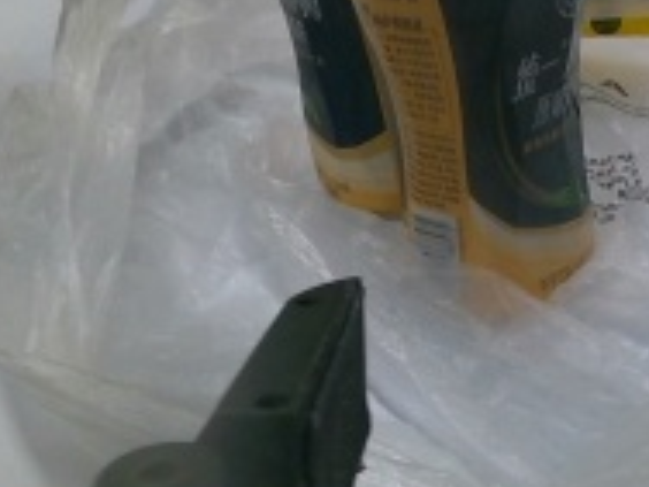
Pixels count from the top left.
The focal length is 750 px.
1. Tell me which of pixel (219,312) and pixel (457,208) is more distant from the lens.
Pixel (219,312)
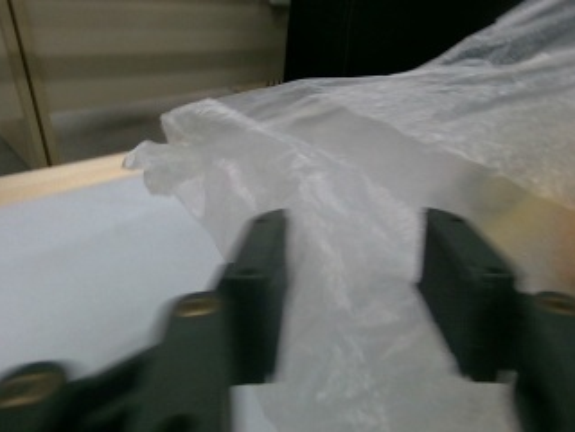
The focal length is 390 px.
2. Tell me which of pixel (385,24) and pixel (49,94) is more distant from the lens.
Pixel (49,94)
